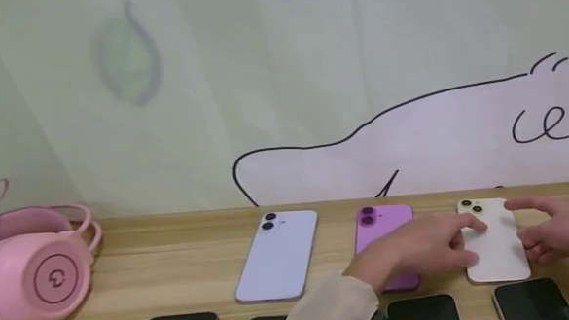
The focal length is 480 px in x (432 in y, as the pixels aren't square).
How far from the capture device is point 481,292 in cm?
46.0

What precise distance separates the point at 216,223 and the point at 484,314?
0.346 meters

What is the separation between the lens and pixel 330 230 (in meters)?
0.596

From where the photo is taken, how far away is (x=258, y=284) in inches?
21.01

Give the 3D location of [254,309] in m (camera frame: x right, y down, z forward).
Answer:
(-0.027, 0.165, 0.508)

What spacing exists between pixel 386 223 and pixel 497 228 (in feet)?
0.444

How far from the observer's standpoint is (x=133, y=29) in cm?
53.1

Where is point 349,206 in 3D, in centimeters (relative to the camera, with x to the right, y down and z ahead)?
(8.3, 6.7, 62.5)

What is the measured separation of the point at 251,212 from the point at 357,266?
0.797 ft

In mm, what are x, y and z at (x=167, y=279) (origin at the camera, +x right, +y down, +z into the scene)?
(-117, 140, 568)

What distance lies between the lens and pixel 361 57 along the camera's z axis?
0.522m

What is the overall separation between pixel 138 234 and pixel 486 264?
1.353 feet

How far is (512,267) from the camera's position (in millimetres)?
478

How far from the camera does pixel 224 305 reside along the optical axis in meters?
0.527

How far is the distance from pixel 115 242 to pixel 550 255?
1.663ft

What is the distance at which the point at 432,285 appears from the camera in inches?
19.66

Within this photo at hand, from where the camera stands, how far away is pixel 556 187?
1.956 ft
